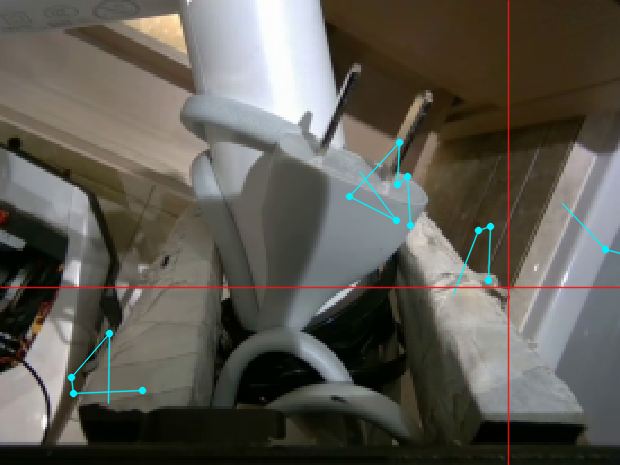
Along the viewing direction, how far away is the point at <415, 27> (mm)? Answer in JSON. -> {"estimate_mm": 569}
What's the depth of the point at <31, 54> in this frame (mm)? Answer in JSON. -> {"estimate_mm": 691}
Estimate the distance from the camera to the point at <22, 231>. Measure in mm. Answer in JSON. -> {"estimate_mm": 721}
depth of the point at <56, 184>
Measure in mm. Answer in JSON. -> {"estimate_mm": 735}
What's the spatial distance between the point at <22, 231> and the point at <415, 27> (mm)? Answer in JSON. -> {"estimate_mm": 731}
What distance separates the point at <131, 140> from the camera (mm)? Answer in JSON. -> {"estimate_mm": 754}
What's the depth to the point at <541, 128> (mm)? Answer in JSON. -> {"estimate_mm": 741}
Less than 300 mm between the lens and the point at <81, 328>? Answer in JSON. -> {"estimate": false}
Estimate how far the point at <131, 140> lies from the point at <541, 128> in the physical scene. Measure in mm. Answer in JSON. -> {"estimate_mm": 719}
